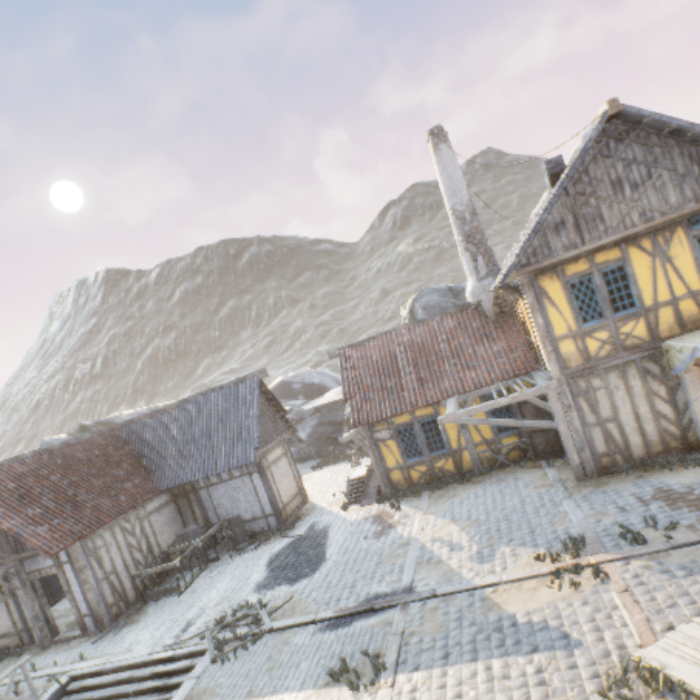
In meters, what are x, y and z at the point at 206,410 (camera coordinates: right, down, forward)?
(-5.94, 2.56, 20.06)

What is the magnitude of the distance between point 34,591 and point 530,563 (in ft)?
48.8

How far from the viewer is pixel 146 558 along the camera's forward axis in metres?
16.8

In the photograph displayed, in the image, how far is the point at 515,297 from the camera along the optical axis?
15556mm

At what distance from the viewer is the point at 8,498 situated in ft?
48.7

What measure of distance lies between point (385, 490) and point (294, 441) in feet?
49.0

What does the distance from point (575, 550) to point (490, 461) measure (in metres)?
7.30

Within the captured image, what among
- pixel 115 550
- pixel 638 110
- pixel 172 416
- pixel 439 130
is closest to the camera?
pixel 638 110

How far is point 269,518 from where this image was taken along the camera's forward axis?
18733mm

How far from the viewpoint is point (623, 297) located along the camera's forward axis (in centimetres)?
1311

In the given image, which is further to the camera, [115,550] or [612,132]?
[115,550]

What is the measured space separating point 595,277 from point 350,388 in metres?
9.08

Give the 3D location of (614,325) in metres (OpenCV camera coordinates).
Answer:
(6.87, -0.57, 13.16)

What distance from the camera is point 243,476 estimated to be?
1885 centimetres

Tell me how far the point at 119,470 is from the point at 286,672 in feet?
40.4

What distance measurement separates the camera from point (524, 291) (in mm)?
13631

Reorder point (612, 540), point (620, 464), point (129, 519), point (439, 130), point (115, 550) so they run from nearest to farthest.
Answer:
point (612, 540), point (620, 464), point (115, 550), point (129, 519), point (439, 130)

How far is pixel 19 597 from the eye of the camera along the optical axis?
1500 cm

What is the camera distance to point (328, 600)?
11639mm

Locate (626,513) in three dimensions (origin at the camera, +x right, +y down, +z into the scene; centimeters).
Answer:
(621, 373, 1102)

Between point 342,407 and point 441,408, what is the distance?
15002 millimetres

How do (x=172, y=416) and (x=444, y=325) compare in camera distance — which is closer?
(x=444, y=325)

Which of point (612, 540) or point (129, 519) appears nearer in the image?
point (612, 540)
